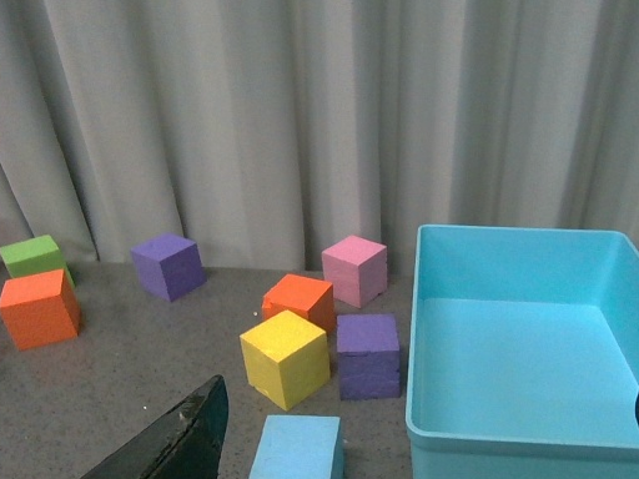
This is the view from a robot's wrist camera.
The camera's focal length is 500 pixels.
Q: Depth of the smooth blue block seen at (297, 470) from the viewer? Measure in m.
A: Around 0.352 m.
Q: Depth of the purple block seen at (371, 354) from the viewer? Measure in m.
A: Around 0.460 m.
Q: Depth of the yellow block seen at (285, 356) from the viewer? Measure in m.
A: Around 0.447 m.
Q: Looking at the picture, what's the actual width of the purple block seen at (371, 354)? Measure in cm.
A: That'd be about 5.8 cm.
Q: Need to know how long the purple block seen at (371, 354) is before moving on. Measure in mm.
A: It measures roughly 82 mm.
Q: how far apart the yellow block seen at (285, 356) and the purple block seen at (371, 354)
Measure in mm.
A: Best guess: 78 mm.
